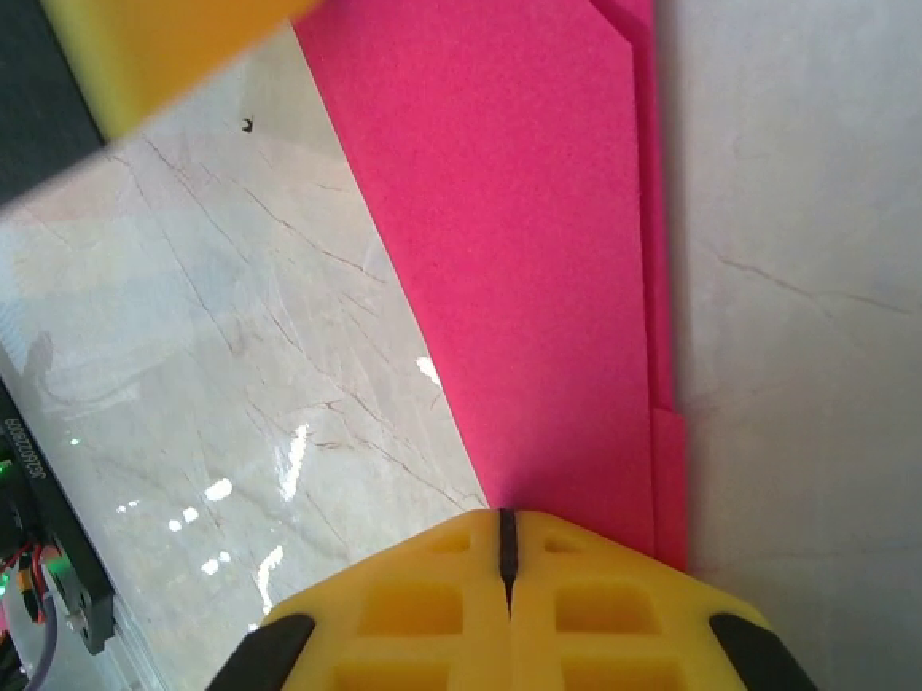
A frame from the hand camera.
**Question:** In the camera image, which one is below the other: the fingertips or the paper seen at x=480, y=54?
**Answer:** The fingertips.

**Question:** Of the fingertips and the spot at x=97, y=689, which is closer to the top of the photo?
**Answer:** The fingertips.

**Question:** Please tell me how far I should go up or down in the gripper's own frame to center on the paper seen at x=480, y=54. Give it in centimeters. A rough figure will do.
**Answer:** Up by 7 centimeters.

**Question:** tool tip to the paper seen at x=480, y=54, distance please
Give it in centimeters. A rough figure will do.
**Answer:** Approximately 7 centimeters.

